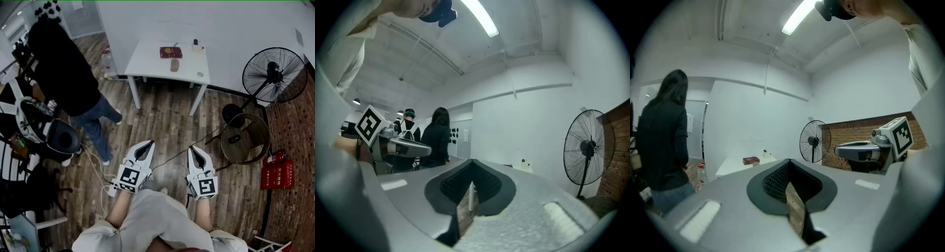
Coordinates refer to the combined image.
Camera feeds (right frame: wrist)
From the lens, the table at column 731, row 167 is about 0.70 m away.
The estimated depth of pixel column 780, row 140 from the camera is 1.51 m.
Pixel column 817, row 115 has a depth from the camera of 1.90 m.
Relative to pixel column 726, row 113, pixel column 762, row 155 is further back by 0.25 m.
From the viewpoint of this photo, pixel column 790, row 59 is 1.74 m away.
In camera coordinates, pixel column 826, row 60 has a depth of 1.59 m.
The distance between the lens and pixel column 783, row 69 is 1.64 m.
